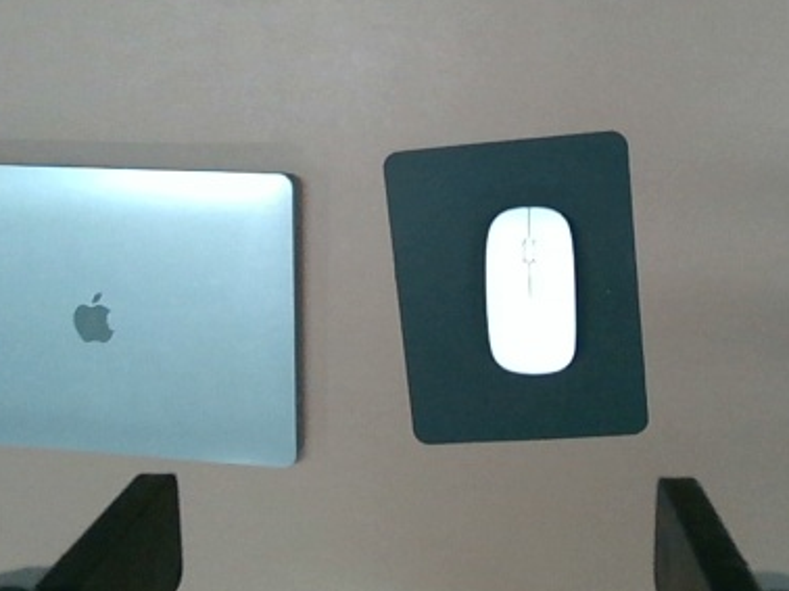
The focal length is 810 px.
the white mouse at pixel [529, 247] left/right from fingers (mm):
49 to the right
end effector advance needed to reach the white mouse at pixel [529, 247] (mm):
366
